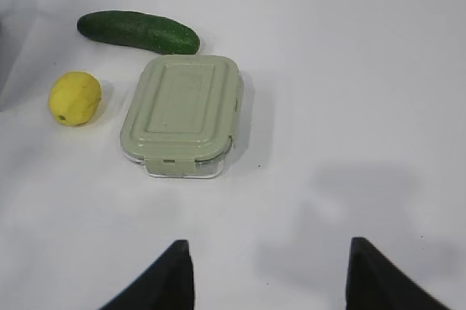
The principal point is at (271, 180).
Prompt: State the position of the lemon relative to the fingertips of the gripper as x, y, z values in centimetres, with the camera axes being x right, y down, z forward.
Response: -20.1, -11.5, 31.1

